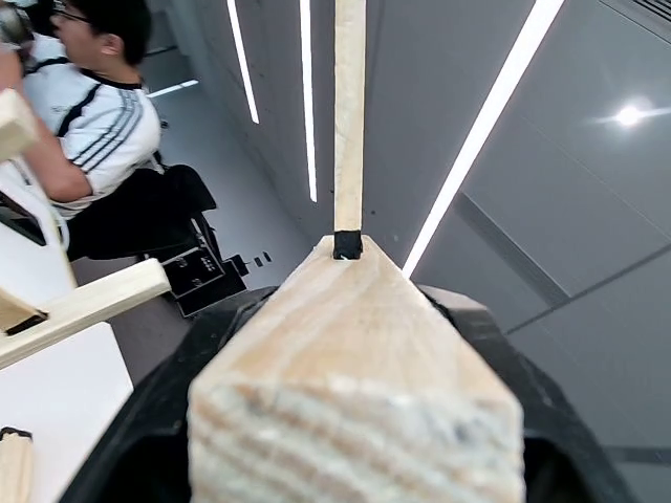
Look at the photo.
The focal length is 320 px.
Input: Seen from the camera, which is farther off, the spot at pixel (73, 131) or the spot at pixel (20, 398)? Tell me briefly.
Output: The spot at pixel (73, 131), it's more distant.
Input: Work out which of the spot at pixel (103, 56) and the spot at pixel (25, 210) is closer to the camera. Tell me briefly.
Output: Closer: the spot at pixel (25, 210)
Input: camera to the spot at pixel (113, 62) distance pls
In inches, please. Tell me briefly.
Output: 36.0 inches, roughly.
